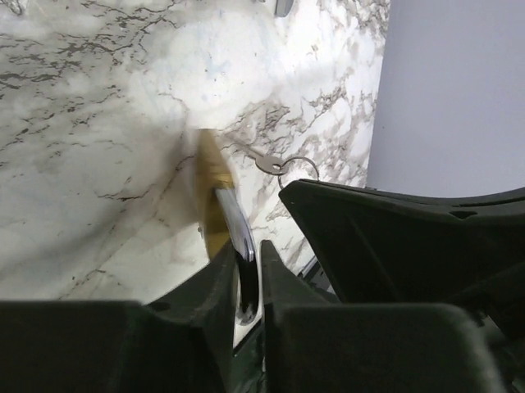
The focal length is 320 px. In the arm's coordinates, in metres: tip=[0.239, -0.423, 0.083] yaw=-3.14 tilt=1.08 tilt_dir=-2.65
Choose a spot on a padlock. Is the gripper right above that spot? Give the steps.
Padlock: pixel (209, 193)
Where the gripper would land: (152, 207)
Offset right in the image ≈ 0.005 m
Offset up in the image ≈ 0.015 m
Image right, in the arm's axes = (cos(yaw), sin(yaw)) = (cos(-3.14), sin(-3.14)) = (-1.000, -0.002)
Image up, in the arm's axes = (-sin(yaw), cos(yaw)) = (0.002, -1.000)
Move = offset right × image right + offset up × image up = 0.005 × (-1.000, -0.002) + 0.015 × (0.002, -1.000) = (-0.005, -0.015) m
Target = tip + move = (0.239, -0.423) + (-0.005, -0.015) = (0.234, -0.438) m
Distance to move = √((-0.005)² + (-0.015)²) = 0.016 m
Lined up (within 0.02 m)? 0.016 < 0.02, so yes
